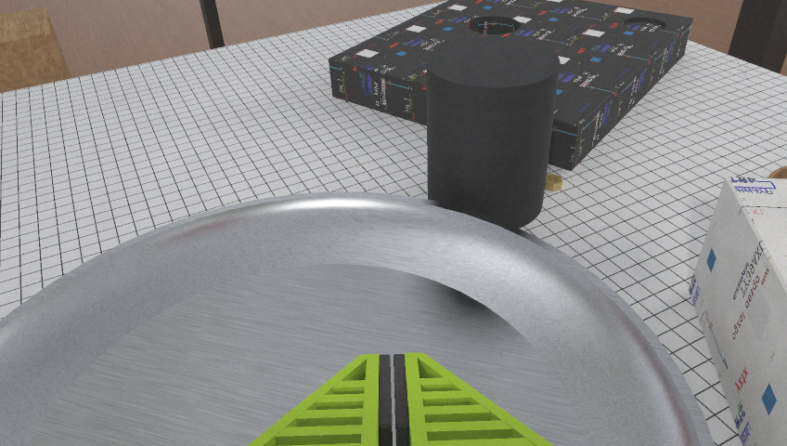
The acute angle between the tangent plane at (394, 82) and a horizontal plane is 89 deg.
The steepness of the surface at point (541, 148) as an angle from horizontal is 90 deg.
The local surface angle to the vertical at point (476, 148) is 0 deg.
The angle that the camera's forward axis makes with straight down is 53 deg.
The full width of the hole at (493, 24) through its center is 4 cm.
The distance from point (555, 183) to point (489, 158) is 7 cm.
